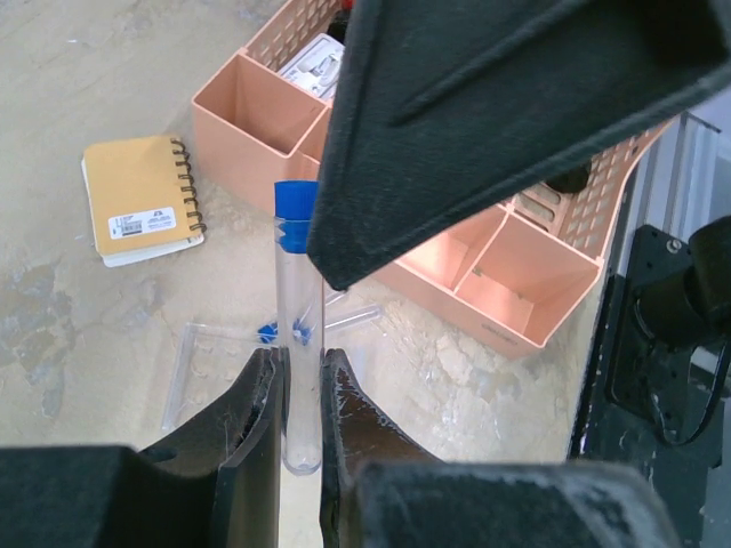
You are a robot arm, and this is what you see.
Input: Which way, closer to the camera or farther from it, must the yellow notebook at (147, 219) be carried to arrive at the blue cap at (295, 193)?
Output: closer
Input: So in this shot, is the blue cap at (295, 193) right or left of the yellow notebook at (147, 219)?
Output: right
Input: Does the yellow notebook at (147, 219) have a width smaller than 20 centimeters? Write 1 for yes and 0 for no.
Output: 1
